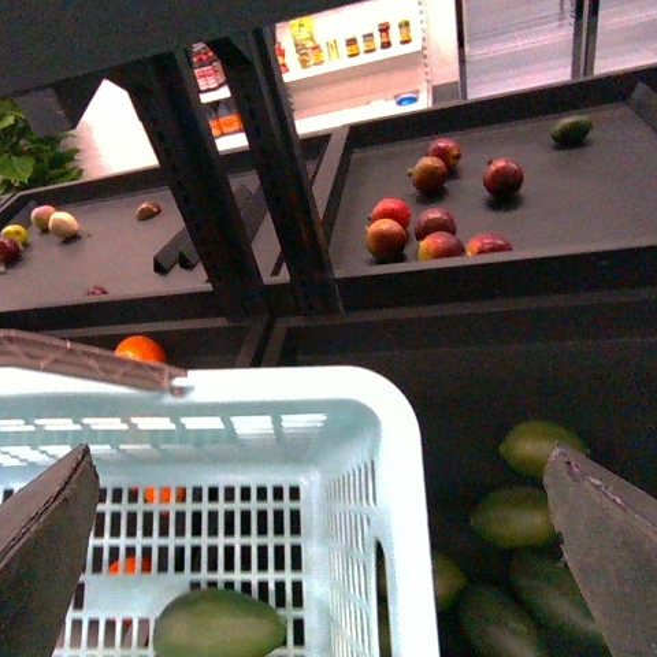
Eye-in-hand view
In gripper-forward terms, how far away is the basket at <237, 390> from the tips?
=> About 15.9 cm.
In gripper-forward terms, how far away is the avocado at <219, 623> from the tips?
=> About 16.5 cm.
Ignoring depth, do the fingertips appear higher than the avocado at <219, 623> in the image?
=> Yes.
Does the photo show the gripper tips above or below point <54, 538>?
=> Above.
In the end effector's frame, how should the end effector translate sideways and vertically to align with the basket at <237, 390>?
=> Left: 2.2 cm; down: 10.0 cm.
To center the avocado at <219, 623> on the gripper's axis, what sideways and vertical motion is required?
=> Left: 4.1 cm; down: 31.8 cm.
